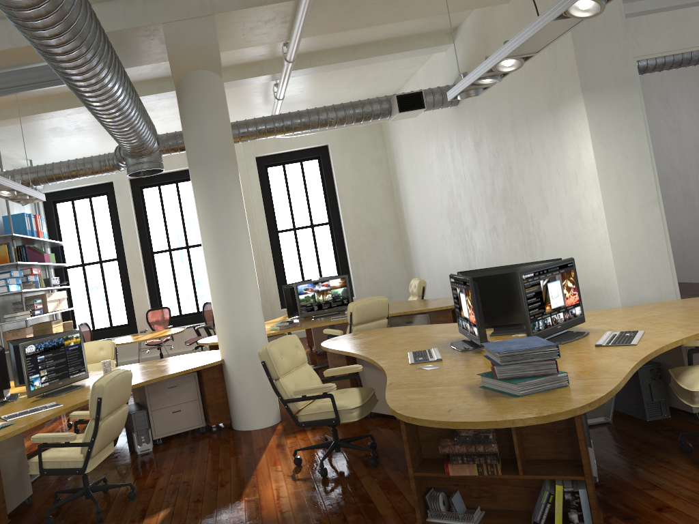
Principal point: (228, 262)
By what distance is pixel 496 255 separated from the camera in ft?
27.5

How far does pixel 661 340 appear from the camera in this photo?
3.81 m

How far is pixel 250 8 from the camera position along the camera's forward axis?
19.5ft

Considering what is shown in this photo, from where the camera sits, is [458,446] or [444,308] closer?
[458,446]

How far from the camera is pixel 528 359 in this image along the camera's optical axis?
10.4 feet

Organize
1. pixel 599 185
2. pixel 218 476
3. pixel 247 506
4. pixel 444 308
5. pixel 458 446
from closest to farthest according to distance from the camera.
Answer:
pixel 458 446, pixel 247 506, pixel 218 476, pixel 599 185, pixel 444 308

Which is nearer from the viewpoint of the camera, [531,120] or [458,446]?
[458,446]

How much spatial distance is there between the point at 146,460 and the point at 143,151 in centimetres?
390

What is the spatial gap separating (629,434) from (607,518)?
1420mm

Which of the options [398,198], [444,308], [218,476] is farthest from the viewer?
[398,198]

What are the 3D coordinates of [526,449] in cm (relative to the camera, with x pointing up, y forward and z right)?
(-100, 321, 158)

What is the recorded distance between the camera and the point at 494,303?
5022 mm

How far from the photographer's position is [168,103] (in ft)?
31.7

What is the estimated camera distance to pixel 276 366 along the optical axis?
4.67 metres

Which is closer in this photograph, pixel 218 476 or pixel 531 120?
pixel 218 476

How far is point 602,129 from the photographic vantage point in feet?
19.3

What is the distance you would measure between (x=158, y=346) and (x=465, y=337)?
24.5ft

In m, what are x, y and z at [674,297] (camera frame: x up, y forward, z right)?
(-0.35, 5.86, 4.32)

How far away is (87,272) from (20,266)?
841cm

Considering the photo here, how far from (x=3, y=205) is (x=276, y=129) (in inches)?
215

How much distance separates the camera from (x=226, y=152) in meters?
6.24

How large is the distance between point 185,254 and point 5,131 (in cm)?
1033

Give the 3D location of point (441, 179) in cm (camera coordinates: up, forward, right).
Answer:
(135, 996, 350)
